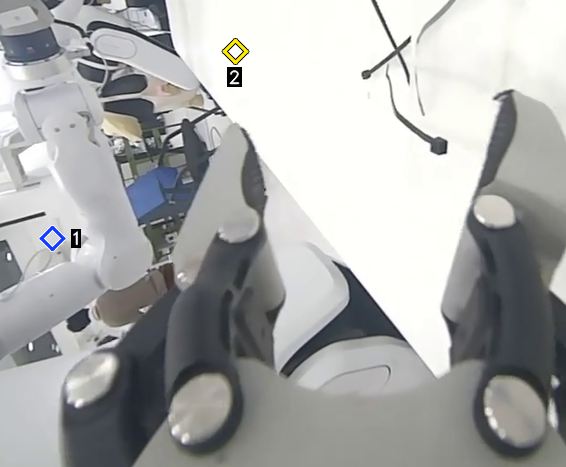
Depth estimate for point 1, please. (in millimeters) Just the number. 5783
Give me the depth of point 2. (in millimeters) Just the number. 430
